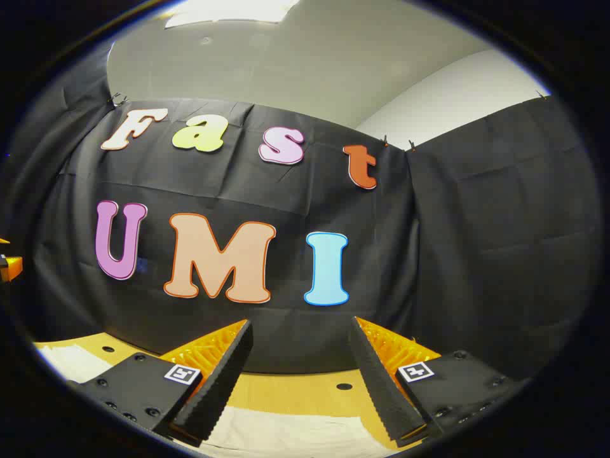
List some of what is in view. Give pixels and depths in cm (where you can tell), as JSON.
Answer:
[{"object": "table", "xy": [287, 385], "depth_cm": 49.3}, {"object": "trousers", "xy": [287, 435]}]

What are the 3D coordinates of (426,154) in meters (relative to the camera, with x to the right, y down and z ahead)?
(0.704, -0.493, 0.950)

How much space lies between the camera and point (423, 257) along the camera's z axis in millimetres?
863

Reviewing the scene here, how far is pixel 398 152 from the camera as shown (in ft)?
3.409

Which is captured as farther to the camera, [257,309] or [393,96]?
[393,96]

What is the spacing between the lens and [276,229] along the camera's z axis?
65.7 centimetres

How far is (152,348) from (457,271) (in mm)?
1264

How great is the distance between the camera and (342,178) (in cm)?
79.2

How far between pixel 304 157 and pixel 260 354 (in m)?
0.844

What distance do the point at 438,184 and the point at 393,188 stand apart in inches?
10.48

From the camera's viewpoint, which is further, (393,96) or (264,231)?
(393,96)

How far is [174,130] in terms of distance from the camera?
24.21 inches

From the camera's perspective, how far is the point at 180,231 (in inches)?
22.15

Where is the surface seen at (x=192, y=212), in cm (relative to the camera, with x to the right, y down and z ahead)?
(-36.8, -6.5, 59.0)

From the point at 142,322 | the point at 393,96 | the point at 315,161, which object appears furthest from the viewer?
the point at 393,96

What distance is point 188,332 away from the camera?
507 millimetres

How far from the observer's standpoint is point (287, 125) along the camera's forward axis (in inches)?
30.56

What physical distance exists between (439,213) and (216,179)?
99.0 cm
